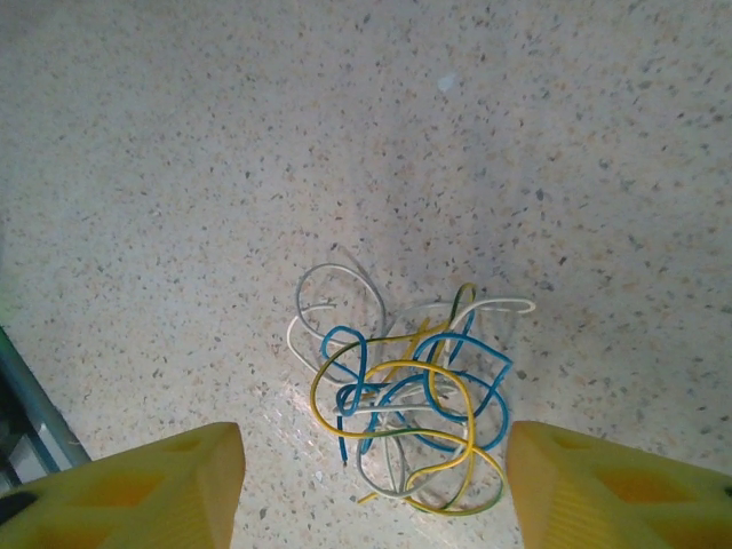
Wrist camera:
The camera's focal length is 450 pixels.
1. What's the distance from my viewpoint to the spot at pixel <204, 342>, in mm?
242 mm
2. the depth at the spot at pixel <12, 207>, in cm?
34.0 cm
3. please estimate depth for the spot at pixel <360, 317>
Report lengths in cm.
20.8 cm
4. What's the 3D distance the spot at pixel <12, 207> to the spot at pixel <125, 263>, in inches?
5.7 in
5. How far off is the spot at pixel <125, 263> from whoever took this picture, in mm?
278 mm
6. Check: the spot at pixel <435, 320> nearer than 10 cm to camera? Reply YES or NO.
NO
